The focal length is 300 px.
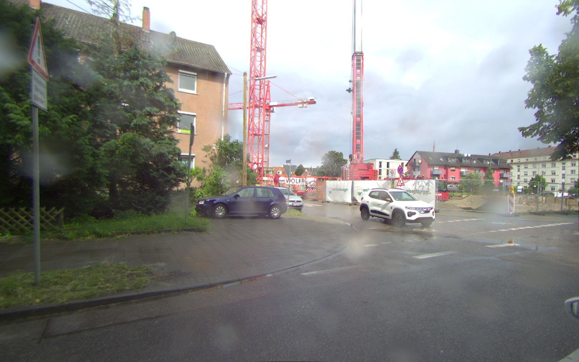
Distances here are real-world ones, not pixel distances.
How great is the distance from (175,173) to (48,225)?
4.99 m

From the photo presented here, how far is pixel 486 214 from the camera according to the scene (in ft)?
55.4

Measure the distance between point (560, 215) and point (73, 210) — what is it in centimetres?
2275

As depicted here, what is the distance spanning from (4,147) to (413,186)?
20.0 meters

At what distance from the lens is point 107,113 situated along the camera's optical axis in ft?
33.0

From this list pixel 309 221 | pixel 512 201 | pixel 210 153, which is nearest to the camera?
pixel 309 221

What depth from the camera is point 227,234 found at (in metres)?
8.28

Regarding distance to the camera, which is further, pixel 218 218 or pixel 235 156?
pixel 235 156

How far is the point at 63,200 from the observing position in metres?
8.68

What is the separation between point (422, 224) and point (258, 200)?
682cm

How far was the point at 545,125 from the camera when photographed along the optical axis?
74.6ft

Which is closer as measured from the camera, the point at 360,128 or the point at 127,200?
the point at 127,200

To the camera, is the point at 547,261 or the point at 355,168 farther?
the point at 355,168

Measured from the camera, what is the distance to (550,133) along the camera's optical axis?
21.3m

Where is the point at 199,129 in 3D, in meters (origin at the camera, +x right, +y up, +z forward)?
(-6.53, 3.63, 21.00)

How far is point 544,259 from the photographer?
628 cm

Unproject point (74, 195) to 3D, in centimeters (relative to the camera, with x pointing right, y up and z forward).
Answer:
(-622, -34, 852)

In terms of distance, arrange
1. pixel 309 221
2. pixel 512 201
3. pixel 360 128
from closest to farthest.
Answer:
pixel 309 221, pixel 512 201, pixel 360 128

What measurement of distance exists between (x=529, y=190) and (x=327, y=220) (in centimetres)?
1430

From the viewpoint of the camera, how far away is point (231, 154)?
19515mm

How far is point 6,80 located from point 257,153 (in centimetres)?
4275

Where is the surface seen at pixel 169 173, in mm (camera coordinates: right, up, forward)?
(-4395, 347, 10678)

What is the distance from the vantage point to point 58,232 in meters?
7.03
